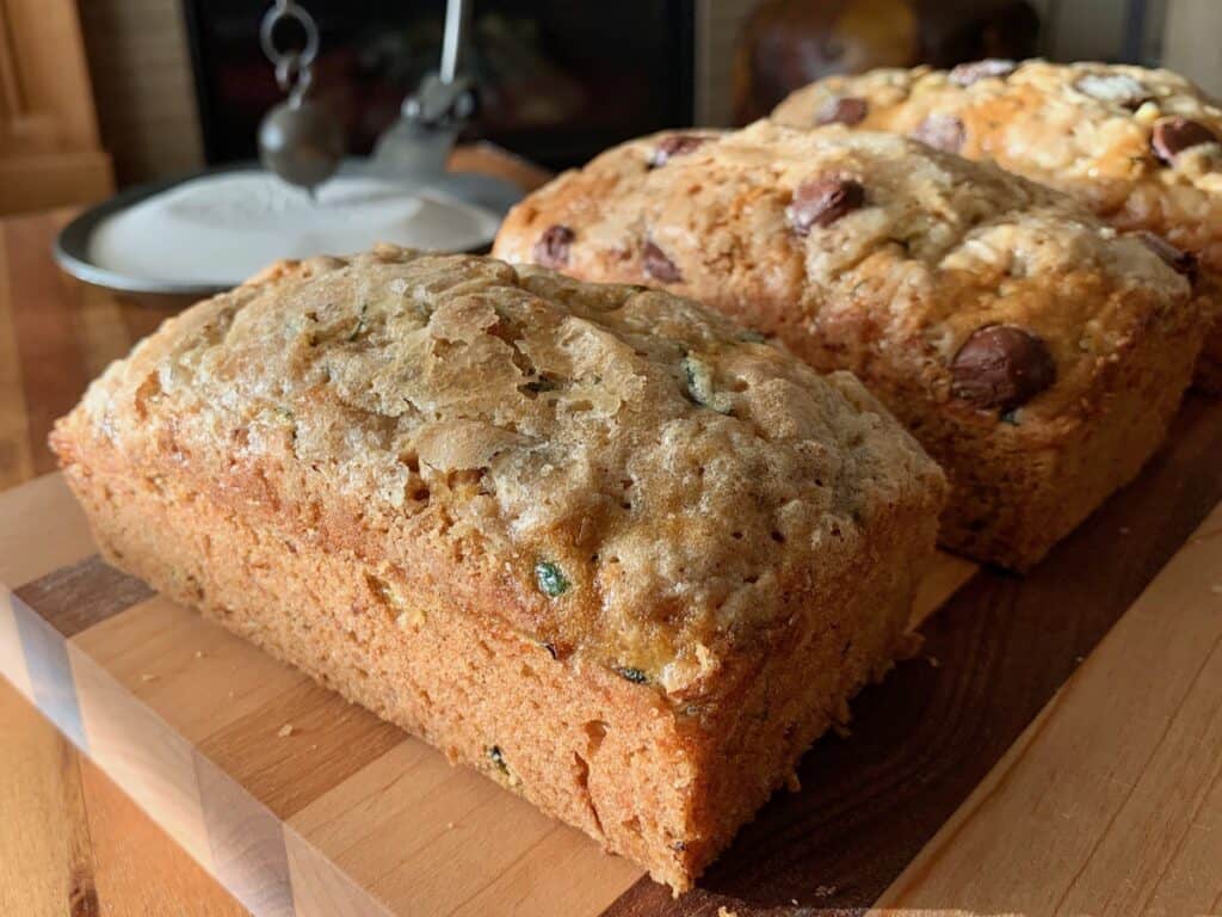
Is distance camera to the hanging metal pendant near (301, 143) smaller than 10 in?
No
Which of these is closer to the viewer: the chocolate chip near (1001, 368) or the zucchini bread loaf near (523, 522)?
zucchini bread loaf
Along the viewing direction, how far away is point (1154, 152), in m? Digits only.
0.400
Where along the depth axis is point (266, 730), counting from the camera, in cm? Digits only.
31.7
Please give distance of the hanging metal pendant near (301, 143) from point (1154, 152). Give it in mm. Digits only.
235
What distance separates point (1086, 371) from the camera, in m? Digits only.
0.343
